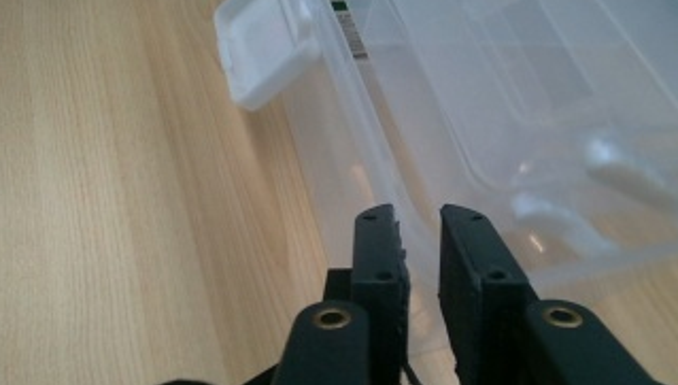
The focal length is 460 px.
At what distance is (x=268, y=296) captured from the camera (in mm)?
225

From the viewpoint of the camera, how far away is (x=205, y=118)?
27.9 cm

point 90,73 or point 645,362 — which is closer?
point 645,362

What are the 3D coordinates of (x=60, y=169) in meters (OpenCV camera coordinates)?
(-0.137, -0.011, 0.241)

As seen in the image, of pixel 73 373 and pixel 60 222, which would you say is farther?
pixel 60 222

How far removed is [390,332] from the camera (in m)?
0.08

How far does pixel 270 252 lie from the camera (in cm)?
23.9

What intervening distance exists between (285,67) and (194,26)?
0.459 feet

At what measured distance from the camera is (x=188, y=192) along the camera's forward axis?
24.8 cm

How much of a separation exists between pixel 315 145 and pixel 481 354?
0.628 feet

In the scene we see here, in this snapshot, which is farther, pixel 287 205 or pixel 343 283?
pixel 287 205

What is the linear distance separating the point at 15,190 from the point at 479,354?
0.774 feet

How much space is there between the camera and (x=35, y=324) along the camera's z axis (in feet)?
0.65

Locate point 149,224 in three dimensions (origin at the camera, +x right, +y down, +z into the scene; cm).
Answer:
(-9.2, 1.6, 23.4)

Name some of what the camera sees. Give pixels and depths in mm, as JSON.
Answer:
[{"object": "latch", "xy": [264, 37], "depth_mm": 232}]

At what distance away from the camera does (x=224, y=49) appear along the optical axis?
0.24 meters

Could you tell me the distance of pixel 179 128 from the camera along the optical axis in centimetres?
27.0
